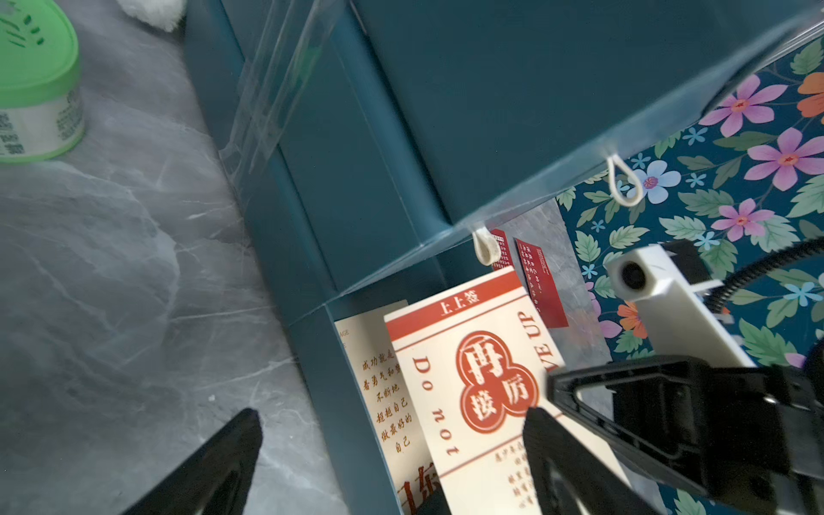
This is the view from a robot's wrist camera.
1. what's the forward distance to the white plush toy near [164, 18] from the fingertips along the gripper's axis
16.4cm
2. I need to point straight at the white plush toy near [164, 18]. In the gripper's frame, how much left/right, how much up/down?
14.8cm to the left; 13.4cm up
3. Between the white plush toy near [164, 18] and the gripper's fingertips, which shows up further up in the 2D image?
the white plush toy near [164, 18]
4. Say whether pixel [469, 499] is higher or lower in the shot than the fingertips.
lower
